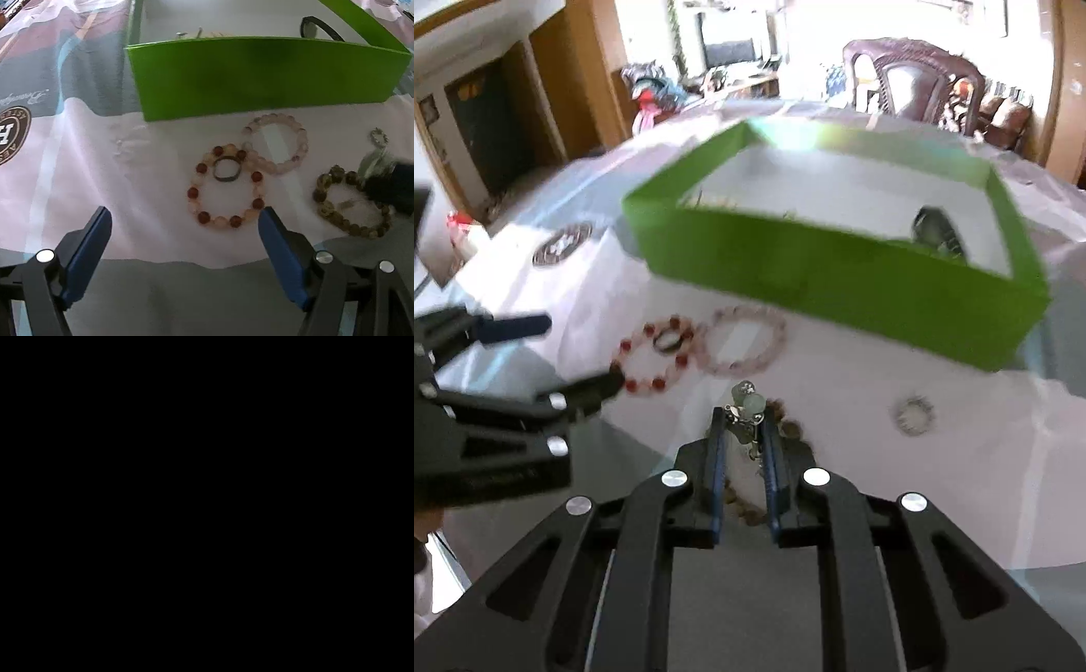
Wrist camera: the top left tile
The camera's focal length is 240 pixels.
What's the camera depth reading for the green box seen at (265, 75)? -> Depth: 16 cm.
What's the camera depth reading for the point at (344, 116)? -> Depth: 20 cm.
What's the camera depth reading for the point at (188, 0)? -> Depth: 26 cm.
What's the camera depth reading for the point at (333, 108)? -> Depth: 21 cm.
